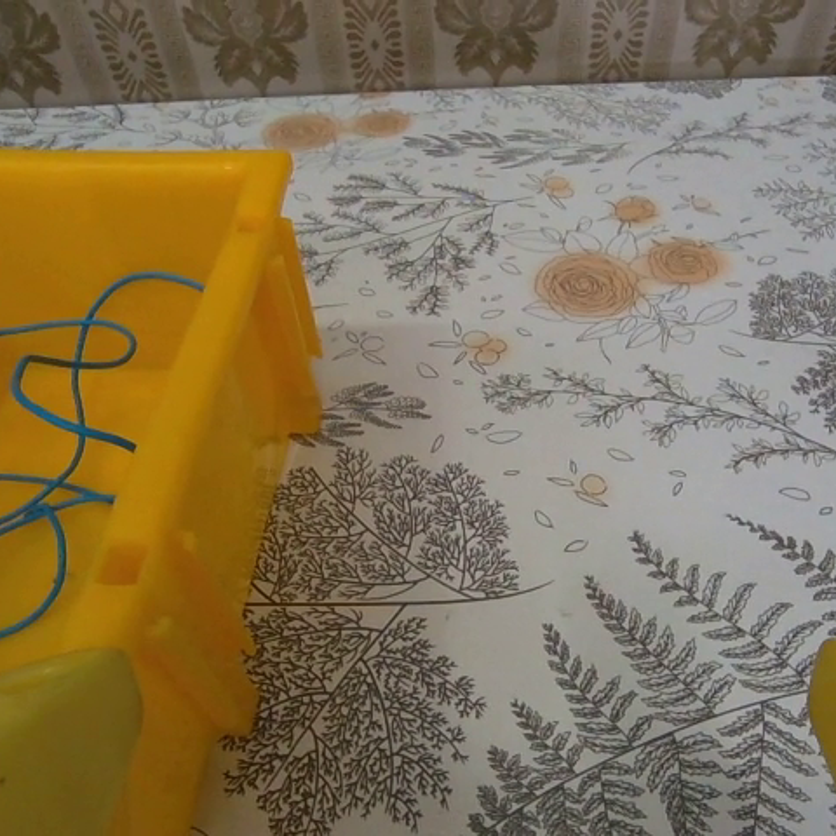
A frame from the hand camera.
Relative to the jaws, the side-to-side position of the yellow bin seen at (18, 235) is 12.6 centimeters to the left.
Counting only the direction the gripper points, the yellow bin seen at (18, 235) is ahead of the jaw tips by 12.4 centimeters.
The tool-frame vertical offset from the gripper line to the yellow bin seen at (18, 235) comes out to 3.8 centimeters up.
